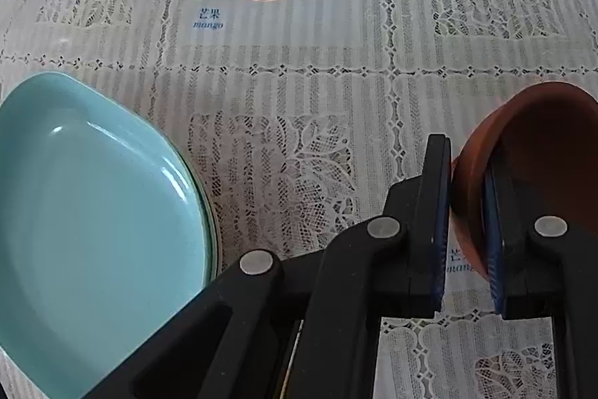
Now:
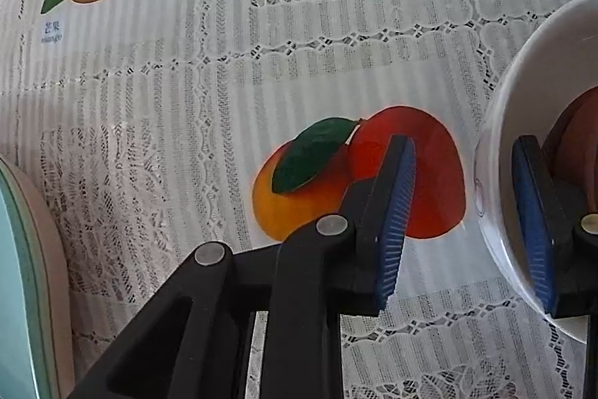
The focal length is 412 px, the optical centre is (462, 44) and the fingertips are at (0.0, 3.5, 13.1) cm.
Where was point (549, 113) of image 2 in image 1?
out of view
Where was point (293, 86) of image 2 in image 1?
[475, 102]
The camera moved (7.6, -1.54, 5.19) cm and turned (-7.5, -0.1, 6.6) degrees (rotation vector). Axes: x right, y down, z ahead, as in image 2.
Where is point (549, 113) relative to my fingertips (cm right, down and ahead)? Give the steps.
Same point in image 1: out of view, so can't triangulate
Depth by eye ≈ 13.1 cm
Right of the camera = (x − centre x) × depth / focal length = (549 − 462) × 13.1 / 412 = 2.8 cm
Down from the camera = (y − centre y) × depth / focal length = (113 − 44) × 13.1 / 412 = 2.2 cm
Offset = (right, down, depth) − fingertips = (2.8, 2.2, 13.1) − (0.0, 3.5, 13.1) = (2.8, -1.3, 0.0) cm
Is that point where the fingertips would close? maybe
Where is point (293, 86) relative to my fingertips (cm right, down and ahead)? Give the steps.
Same point in image 1: (475, 102)
Lens distortion: small
Without the rotation = (475, 102) rotated by (7.5, 0.1, -6.6) degrees = (479, 46)
Shift in x = 479 − 293 = 186 px
Pixels from centre = 479 − 462 = 17 px
Depth = (focal length × move right − pixels from centre × move ahead) / shift = (412 × 7.6 − 17 × 5.19) / 186 = (3131.2 − 88.23) / 186 = 3042.97 / 186 = 16.4 cm
Right of the camera ≈ -7.2 cm
Down from the camera ≈ 1.8 cm
Offset = (right, down, depth) − fingertips = (-7.2, 1.8, 16.4) − (0.0, 3.5, 13.1) = (-7.2, -1.7, 3.3) cm
Is that point where the fingertips would close? no
